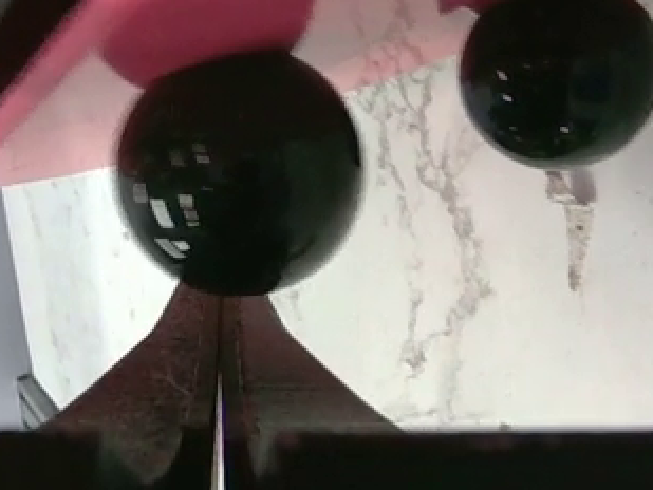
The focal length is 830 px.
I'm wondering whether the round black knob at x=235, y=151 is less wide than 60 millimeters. Yep
